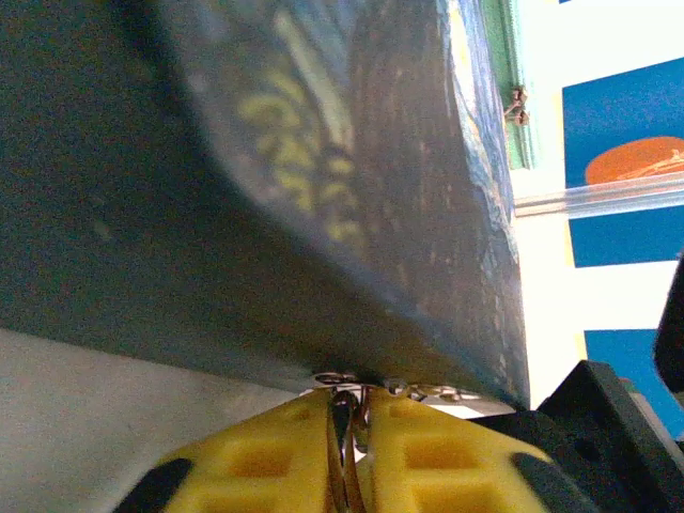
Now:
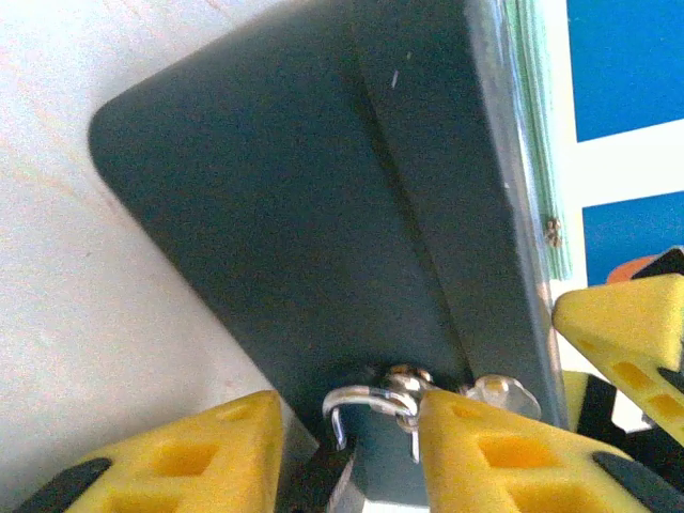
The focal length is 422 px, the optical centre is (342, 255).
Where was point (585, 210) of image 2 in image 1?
[565, 90]
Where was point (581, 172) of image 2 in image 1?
[565, 41]
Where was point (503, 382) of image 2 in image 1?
moved
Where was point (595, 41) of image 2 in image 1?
out of view
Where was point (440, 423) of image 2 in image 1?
on the gripper
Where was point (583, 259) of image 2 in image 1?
[564, 148]
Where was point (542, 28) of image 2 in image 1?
out of view
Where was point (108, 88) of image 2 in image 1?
out of view
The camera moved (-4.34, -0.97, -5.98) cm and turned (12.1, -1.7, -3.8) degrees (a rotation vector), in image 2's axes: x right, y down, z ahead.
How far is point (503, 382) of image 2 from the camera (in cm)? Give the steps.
Match in image 1: it moved, so can't triangulate
Depth ≈ 9.2 cm
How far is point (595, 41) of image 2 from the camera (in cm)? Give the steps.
Match in image 1: out of view, so can't triangulate
Depth ≈ 44.7 cm
